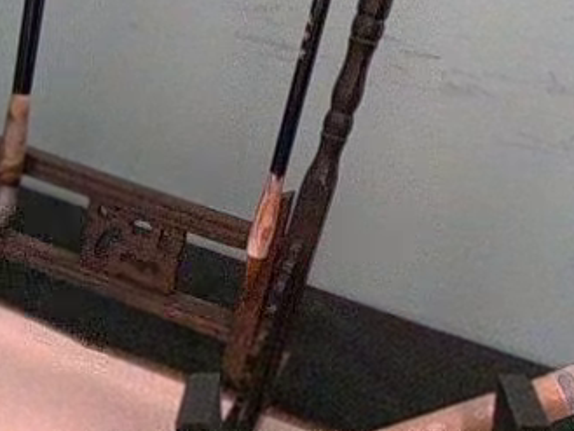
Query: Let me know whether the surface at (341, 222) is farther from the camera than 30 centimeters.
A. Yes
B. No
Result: A
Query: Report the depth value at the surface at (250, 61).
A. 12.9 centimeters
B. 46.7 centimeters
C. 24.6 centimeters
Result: B
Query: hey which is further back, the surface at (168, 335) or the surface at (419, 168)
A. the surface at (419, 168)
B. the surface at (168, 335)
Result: A
